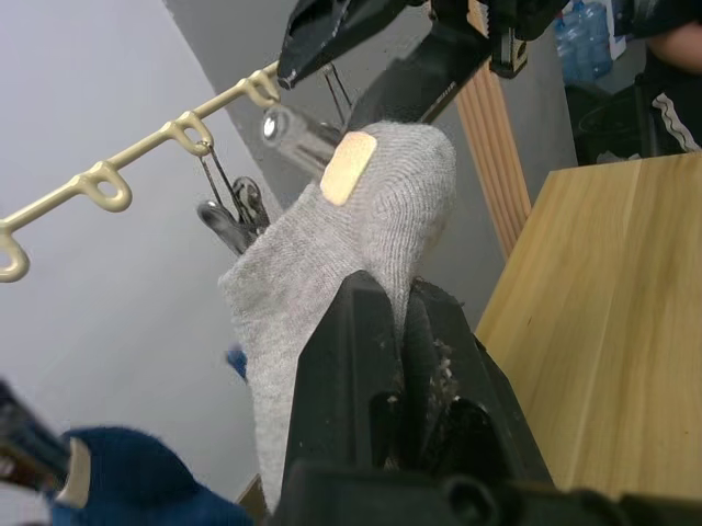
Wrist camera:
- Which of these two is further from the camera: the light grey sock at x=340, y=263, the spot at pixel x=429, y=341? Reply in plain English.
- Of the light grey sock at x=340, y=263 and the spot at pixel x=429, y=341, the one sitting further away is the light grey sock at x=340, y=263.
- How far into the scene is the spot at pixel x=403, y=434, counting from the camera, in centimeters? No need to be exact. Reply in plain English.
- The distance from the camera to the spot at pixel x=403, y=434 is 7 centimeters.
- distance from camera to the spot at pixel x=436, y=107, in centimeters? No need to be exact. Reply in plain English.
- The spot at pixel x=436, y=107 sits 15 centimeters from the camera.
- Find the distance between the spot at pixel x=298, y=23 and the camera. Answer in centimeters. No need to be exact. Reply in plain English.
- The spot at pixel x=298, y=23 is at a depth of 14 centimeters.
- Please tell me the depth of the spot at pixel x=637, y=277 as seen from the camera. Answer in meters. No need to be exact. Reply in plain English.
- The distance from the camera to the spot at pixel x=637, y=277 is 0.38 meters.
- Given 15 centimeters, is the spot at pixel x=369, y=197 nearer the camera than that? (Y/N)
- Y
